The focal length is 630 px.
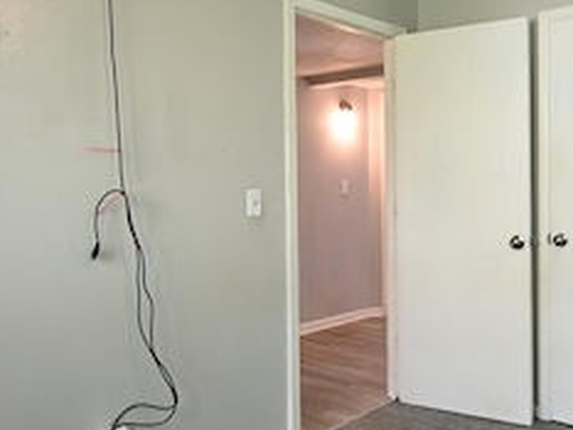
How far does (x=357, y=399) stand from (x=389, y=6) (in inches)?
88.0

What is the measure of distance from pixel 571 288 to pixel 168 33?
215 cm

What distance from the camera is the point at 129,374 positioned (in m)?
2.49

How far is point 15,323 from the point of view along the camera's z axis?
87.5 inches

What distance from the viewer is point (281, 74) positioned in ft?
9.60

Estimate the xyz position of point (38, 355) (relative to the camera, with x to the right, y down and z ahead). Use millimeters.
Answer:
(-756, 445, 2277)

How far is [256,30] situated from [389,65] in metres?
0.96

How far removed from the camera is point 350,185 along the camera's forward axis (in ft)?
19.4

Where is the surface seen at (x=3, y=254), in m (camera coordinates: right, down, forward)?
(-0.83, 0.11, 2.20)

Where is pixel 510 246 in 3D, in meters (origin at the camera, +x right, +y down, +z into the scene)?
(1.15, 0.16, 3.03)

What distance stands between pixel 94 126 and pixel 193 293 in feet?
2.46

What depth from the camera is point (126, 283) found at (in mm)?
2459

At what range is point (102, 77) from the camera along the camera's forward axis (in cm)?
238

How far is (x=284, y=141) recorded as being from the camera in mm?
2955

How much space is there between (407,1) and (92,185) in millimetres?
2126

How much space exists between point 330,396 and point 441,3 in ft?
7.72

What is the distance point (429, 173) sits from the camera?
132 inches

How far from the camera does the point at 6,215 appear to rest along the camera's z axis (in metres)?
2.20
